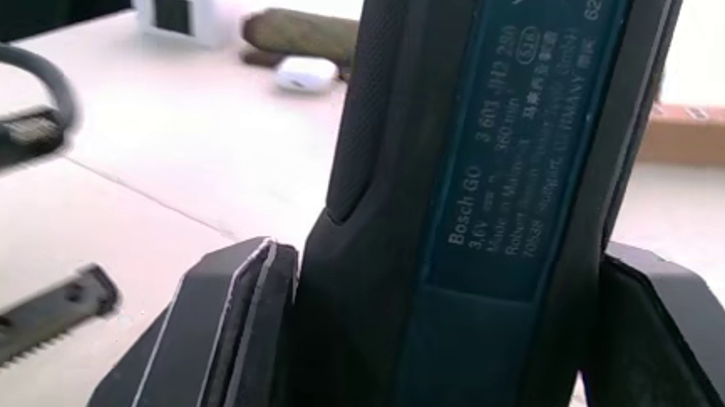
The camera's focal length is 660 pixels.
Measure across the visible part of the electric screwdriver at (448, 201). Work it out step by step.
Actual size ≈ 3.2 cm
Opposite edges: (333, 169), (606, 245)
Size in the image = √((606 − 333)² + (245 − 169)²) = 283 px
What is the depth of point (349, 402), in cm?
7.8
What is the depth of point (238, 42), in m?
0.64
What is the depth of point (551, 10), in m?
0.06
